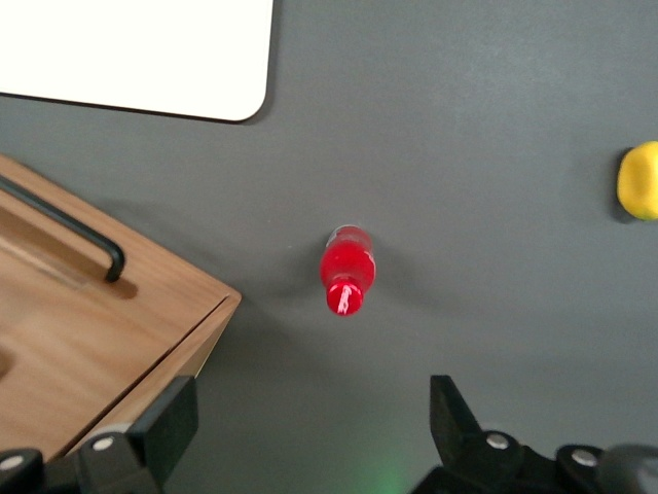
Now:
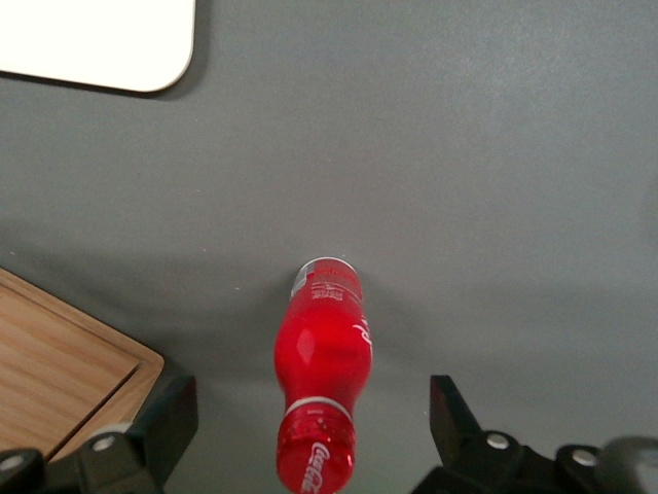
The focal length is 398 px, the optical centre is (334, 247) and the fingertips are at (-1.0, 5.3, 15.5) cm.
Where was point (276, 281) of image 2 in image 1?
[315, 241]
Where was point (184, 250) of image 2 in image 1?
[255, 221]
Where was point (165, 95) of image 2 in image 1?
[246, 122]
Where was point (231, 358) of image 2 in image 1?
[285, 294]
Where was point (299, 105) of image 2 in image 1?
[332, 127]
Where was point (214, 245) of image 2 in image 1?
[275, 218]
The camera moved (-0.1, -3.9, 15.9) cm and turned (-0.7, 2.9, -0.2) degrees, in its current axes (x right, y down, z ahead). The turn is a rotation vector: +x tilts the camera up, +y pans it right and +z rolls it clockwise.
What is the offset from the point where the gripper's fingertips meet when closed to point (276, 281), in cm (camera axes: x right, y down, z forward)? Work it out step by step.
Match in image 1: (315, 241)
Lens distortion: small
Without the rotation = (315, 241) rotated by (0.7, -2.9, 0.2) degrees = (295, 236)
Disparity in y = 236 − 281 = -45 px
Pixels from centre = 236 − 247 = -11 px
Depth = (focal length × move down − pixels from centre × move ahead) ÷ disparity = (398 × (-3.9) − (-11) × 15.9) ÷ (-45) = (-1552.2 − (-174.9)) ÷ (-45) = -1377.3 ÷ (-45) = 30.6 cm
Right of the camera = (x − centre x) × depth ÷ focal length = (276 − 334) × 30.6 ÷ 398 = -4.5 cm
Down from the camera = (y − centre y) × depth ÷ focal length = (281 − 247) × 30.6 ÷ 398 = 2.6 cm
From the fingertips = (right, down, depth) − fingertips = (-4.5, 2.6, 30.6) − (-1.0, 5.3, 15.5) = (-3.5, -2.7, 15.1) cm
Would the fingertips close on that exact spot? no
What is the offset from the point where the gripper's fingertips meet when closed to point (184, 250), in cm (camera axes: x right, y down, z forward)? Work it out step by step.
Match in image 1: (255, 221)
Lens distortion: small
Without the rotation = (255, 221) rotated by (0.7, -2.9, 0.2) degrees = (234, 215)
Disparity in x = 234 − 184 = 50 px
Pixels from centre = 234 − 334 = -100 px
Depth = (focal length × move right − pixels from centre × move ahead) ÷ disparity = (398 × (-0.1) − (-100) × 15.9) ÷ 50 = (-39.8 − (-1590)) ÷ 50 = 1550.2 ÷ 50 = 31.0 cm
Right of the camera = (x − centre x) × depth ÷ focal length = (184 − 334) × 31.0 ÷ 398 = -11.7 cm
Down from the camera = (y − centre y) × depth ÷ focal length = (250 − 247) × 31.0 ÷ 398 = 0.2 cm
From the fingertips = (right, down, depth) − fingertips = (-11.7, 0.2, 31.0) − (-1.0, 5.3, 15.5) = (-10.7, -5.1, 15.5) cm
Would the fingertips close on that exact spot? no
